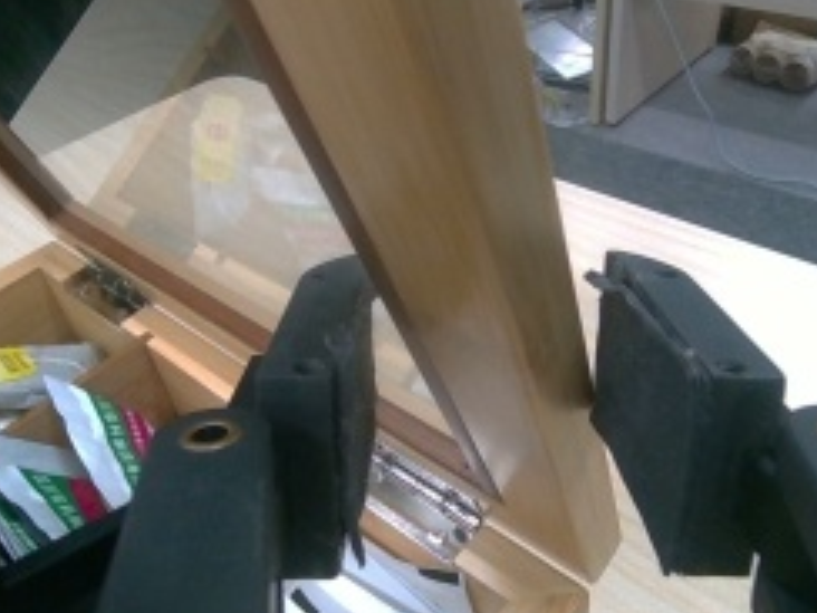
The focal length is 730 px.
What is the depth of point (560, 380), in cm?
9.1
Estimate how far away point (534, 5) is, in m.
2.269
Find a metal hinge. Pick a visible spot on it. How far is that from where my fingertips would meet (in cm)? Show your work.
Where the fingertips would meet: at (478, 303), depth ≈ 11.2 cm
Metal hinge: at (420, 504), depth ≈ 17.2 cm
Forward = object depth - fingertip depth = 17.2 - 11.2 = 6.0 cm
Right of the fingertips ≈ -0.9 cm
Down from the fingertips ≈ 5.1 cm
Distance = √(forward² + right² + down²) = √(6.0² + (-0.9)² + 5.1²) = 7.9 cm
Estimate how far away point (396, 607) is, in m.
0.173
